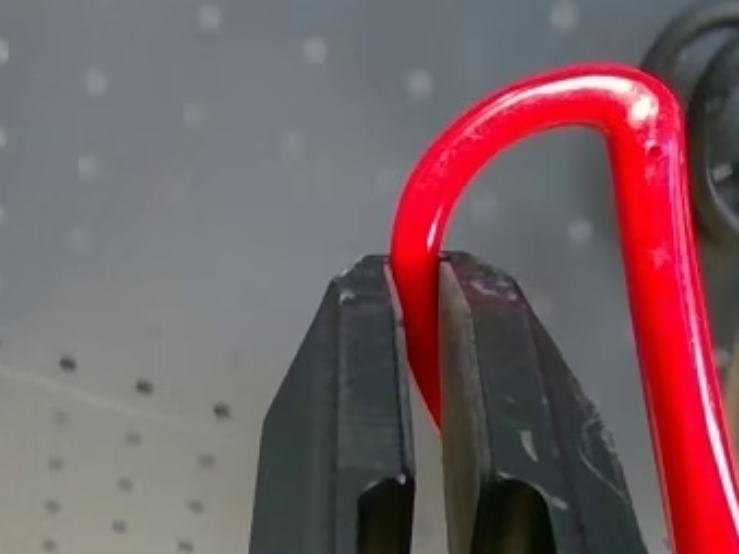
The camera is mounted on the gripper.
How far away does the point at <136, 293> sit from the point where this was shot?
Close to 239 mm.
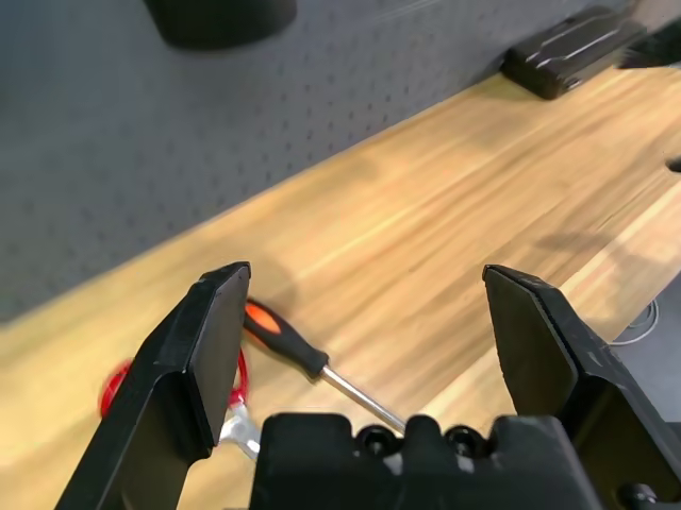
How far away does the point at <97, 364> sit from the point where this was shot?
Close to 300 mm.
